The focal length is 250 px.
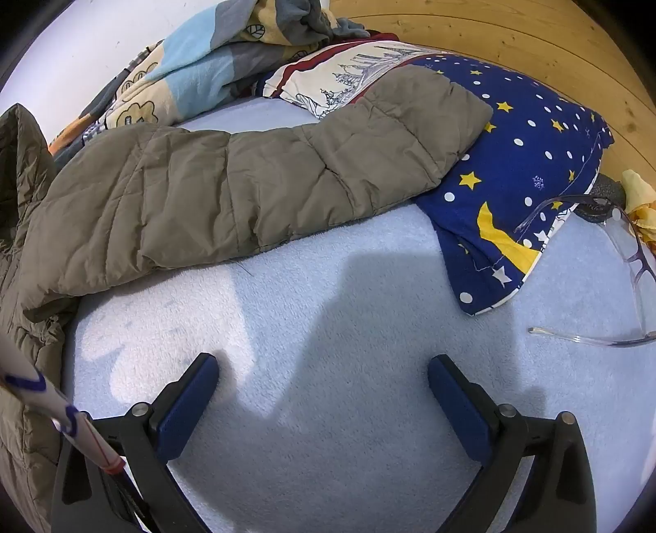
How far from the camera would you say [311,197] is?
0.143 meters

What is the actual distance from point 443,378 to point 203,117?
50.0cm

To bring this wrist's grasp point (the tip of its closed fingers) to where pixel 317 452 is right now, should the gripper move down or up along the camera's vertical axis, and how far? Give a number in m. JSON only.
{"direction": "down", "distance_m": 0.027}

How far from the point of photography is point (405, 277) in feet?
0.416

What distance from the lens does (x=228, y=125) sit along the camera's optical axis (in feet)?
0.949

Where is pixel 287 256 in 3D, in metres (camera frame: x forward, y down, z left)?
(0.137, -0.015, 0.020)

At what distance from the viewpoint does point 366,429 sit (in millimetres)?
84

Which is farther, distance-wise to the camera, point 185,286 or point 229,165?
point 229,165

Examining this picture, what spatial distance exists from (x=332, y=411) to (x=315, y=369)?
1.9cm

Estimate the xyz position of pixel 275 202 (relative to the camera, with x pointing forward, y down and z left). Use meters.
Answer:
(0.137, -0.046, 0.028)

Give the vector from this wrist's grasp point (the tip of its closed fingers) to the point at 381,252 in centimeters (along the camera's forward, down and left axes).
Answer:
(0.8, -5.3, -3.1)

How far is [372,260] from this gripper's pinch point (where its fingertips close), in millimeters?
55

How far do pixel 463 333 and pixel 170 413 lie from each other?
4.96 inches

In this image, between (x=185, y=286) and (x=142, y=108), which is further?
(x=142, y=108)

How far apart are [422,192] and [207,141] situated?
0.169 m

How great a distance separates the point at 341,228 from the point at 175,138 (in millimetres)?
157

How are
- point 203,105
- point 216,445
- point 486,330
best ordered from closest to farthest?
point 216,445 → point 486,330 → point 203,105

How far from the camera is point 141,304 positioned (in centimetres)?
11.8

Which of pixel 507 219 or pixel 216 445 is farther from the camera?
pixel 507 219

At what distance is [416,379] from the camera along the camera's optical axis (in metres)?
0.095

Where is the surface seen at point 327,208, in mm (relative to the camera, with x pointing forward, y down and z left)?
(142, -43, -2)

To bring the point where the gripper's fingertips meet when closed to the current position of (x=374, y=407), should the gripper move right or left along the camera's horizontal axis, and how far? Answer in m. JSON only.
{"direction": "right", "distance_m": 0.019}

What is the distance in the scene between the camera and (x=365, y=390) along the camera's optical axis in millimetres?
94

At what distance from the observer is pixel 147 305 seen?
0.118m

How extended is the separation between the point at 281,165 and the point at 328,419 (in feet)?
0.496

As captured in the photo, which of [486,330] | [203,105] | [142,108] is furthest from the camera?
[203,105]

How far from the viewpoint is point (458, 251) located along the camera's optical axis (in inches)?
5.16
